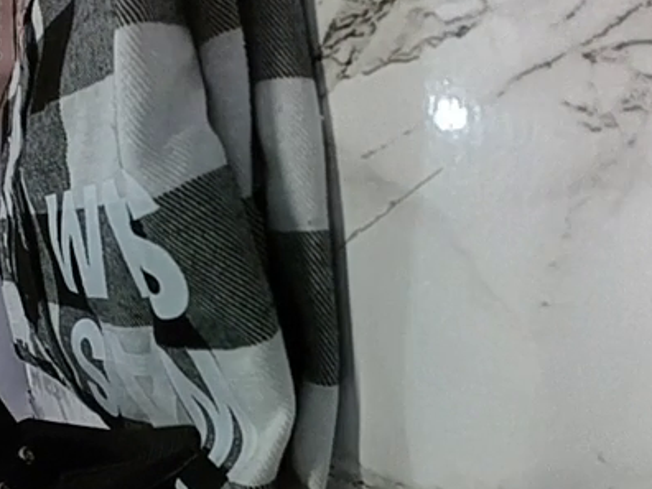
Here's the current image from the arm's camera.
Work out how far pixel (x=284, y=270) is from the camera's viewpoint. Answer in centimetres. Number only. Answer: 12.9
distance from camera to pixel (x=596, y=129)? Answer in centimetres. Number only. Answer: 7.7
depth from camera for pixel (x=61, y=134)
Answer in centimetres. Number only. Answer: 17.0
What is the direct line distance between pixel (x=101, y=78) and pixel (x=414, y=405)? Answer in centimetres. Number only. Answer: 11.6
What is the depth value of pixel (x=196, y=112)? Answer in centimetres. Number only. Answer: 11.3
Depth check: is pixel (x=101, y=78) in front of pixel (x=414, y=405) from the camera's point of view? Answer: No
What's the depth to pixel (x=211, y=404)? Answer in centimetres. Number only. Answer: 12.8
